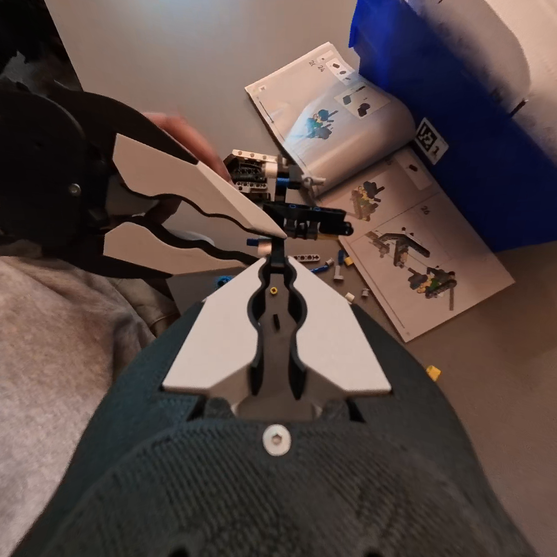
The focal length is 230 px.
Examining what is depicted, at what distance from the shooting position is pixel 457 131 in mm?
205

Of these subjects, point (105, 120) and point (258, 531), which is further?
point (105, 120)

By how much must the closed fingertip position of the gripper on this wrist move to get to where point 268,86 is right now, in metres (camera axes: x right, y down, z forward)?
(-0.013, -0.234, 0.149)

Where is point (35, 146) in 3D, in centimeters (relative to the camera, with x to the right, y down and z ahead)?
(-11.9, -6.5, 11.5)

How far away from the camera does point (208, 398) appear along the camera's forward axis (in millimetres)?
63

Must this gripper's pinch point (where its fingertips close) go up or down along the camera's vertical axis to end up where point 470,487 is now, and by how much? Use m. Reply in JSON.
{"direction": "down", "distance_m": 0.056}

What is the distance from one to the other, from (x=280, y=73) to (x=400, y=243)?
268 millimetres

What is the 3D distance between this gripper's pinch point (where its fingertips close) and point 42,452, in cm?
22.4

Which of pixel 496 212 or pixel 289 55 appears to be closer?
pixel 496 212

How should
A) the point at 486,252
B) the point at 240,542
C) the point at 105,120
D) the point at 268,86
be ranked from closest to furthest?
the point at 240,542 < the point at 105,120 < the point at 486,252 < the point at 268,86

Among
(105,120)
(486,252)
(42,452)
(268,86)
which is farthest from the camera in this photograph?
(268,86)

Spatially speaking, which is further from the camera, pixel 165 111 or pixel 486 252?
pixel 165 111

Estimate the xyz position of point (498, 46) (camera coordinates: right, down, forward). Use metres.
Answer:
(0.136, -0.144, 0.145)

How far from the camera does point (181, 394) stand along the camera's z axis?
0.206 ft

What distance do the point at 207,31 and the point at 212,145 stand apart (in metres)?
0.180

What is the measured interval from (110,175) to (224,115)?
0.239 meters

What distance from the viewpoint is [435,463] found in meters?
0.049

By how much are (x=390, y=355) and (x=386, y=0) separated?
293mm

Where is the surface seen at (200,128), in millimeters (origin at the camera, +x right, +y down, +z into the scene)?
(-104, -200, 312)

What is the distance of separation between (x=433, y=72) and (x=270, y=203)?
188 mm

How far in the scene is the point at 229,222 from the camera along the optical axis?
28.5cm

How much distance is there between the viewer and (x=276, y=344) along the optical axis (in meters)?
0.255

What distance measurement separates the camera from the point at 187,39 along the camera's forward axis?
334 millimetres

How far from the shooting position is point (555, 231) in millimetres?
174

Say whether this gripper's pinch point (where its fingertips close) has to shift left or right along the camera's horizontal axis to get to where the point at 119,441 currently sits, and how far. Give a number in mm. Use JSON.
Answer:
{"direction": "left", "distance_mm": 36}

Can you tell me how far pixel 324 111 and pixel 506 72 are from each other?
6.68 inches

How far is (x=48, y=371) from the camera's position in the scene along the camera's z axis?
0.647 feet
